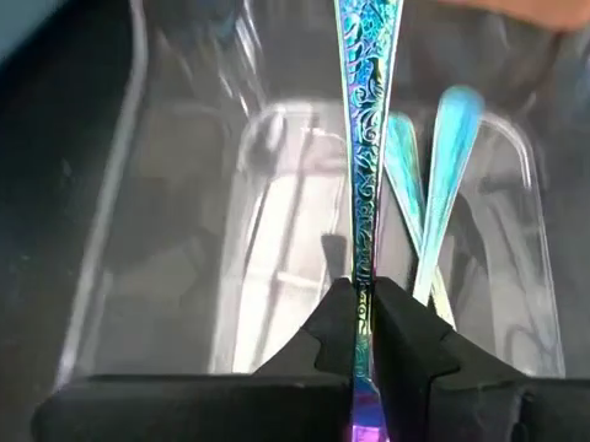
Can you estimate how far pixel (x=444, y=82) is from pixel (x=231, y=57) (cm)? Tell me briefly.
The 3D distance between pixel (x=231, y=57) and pixel (x=444, y=82) comes to 12cm.
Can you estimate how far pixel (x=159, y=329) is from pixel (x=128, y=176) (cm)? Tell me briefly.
The 3D distance between pixel (x=128, y=176) and pixel (x=159, y=329) comes to 8cm.
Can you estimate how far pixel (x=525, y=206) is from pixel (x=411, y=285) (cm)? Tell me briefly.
The 3D distance between pixel (x=411, y=285) and pixel (x=525, y=206) comes to 7cm.
